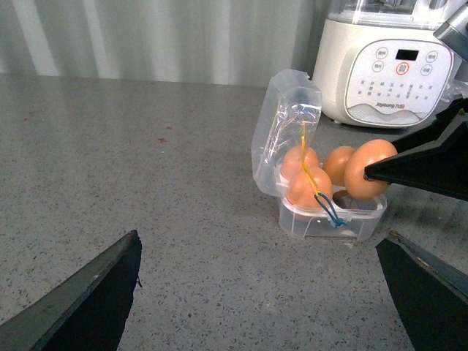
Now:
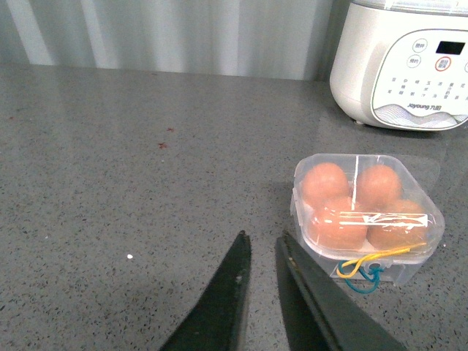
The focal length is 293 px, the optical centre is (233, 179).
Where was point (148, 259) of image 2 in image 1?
[153, 224]
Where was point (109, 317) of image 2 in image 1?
hidden
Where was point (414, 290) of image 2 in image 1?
[373, 244]
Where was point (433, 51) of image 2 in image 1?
[393, 58]
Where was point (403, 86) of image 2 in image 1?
[370, 88]
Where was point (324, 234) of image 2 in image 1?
[297, 197]
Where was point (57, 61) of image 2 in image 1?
[62, 72]
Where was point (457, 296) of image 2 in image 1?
hidden
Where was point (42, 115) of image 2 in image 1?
[53, 116]
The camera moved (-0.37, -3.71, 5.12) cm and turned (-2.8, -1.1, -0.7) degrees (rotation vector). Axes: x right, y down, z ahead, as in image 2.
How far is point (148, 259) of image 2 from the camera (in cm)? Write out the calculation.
Same point in image 1: (153, 224)
Lens distortion: small
Without the rotation = (153, 224) rotated by (2.8, 1.1, 0.7) degrees = (159, 208)
Shift in y = 208 - 259 = -51 px
Pixels from centre = 208 - 179 = 29 px
Depth = (focal length * move down - pixels from centre * move ahead) / shift = (293 * (-3.71) - 29 * 5.12) / (-51) = (-1087.03 - 148.48) / (-51) = -1235.51 / (-51) = 24.2 cm
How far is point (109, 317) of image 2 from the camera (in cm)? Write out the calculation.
Same point in image 1: hidden, so can't triangulate
Estimated depth: about 19.8 cm
